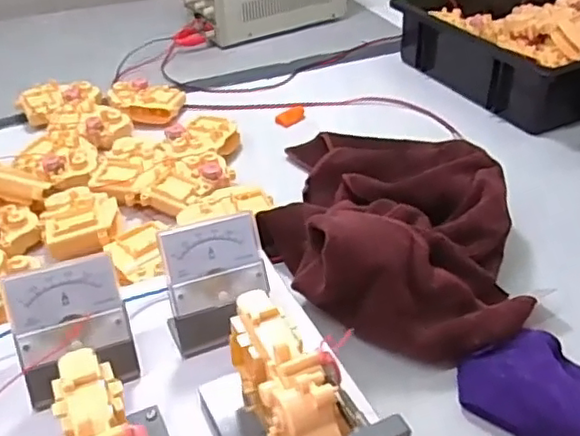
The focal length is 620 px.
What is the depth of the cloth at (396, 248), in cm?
58.5
